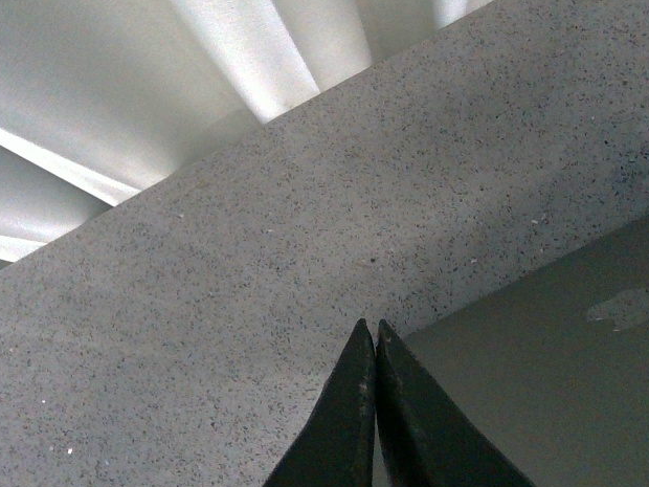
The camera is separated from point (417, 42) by 365 mm.
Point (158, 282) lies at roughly 347 mm from the camera.
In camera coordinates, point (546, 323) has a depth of 247 mm.
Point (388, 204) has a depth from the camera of 309 mm.
